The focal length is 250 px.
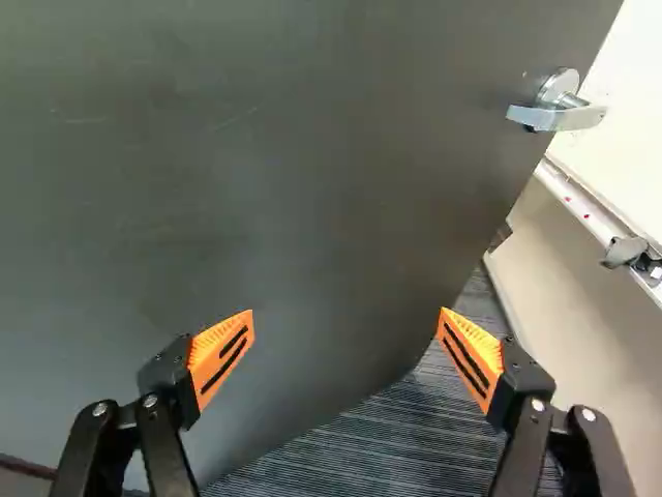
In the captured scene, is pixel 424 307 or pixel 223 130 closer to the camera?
pixel 223 130

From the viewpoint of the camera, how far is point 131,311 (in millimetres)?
278

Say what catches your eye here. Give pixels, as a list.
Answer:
- silver lever handle (560, 106)

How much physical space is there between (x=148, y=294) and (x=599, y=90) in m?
1.39

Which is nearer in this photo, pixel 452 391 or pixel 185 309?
pixel 185 309

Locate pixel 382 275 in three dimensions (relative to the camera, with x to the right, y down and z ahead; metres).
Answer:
(0.080, 0.030, 0.463)

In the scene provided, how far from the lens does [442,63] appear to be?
253 mm

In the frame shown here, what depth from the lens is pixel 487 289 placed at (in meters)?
1.42

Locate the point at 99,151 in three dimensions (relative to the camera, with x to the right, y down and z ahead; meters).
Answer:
(-0.180, -0.081, 0.182)

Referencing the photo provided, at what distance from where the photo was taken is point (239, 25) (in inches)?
6.77

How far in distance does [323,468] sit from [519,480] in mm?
991

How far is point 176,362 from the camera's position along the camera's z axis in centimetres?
11.7

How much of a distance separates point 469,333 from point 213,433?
2.151ft

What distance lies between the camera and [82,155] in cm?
17.8

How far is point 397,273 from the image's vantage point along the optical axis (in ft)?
1.58

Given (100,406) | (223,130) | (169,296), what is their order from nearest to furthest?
1. (100,406)
2. (223,130)
3. (169,296)

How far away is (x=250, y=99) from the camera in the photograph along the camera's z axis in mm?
204

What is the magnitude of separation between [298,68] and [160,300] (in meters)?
0.28
